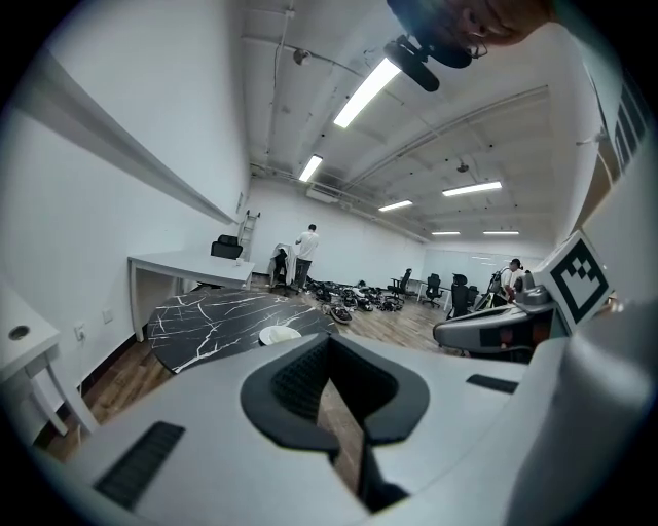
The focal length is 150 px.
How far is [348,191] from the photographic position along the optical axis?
4.650 m

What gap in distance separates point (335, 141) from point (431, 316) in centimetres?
474.4

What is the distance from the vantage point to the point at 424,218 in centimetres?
576.6

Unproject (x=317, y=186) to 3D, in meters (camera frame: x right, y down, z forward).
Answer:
(-0.295, -2.096, 4.176)

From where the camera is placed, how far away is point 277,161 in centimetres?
356.1

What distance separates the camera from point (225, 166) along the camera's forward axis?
1.992 m

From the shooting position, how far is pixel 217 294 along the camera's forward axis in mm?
738

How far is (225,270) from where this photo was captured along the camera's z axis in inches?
45.56

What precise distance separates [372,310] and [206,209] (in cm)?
373.5

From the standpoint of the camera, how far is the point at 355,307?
125.45 inches

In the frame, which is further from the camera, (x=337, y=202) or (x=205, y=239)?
(x=337, y=202)

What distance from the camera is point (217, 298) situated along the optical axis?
0.685 metres

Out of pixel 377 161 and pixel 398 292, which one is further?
pixel 398 292

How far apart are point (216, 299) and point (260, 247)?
12.706 feet

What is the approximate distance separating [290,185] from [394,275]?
16.699ft

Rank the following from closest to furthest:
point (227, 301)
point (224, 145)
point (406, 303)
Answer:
1. point (227, 301)
2. point (224, 145)
3. point (406, 303)

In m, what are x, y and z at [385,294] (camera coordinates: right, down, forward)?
(1.961, 1.186, 5.045)

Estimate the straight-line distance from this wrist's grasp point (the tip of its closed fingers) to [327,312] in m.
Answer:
2.707

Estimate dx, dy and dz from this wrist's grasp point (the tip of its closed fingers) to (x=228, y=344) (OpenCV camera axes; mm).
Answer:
(-310, 208, 283)

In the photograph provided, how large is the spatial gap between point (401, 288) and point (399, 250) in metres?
2.227

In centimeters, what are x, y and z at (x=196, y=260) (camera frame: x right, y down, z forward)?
(-123.5, 0.7, 121.4)

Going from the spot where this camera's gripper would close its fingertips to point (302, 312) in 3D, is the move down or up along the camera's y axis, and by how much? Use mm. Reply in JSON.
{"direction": "down", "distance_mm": 233}

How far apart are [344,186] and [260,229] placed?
9.250 feet

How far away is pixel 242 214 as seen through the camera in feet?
12.814

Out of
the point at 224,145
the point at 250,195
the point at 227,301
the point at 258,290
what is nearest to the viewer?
the point at 227,301

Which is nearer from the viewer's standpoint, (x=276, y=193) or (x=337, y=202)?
(x=276, y=193)

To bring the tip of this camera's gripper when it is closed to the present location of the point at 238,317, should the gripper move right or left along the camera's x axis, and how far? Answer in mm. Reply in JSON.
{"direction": "left", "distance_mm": 381}
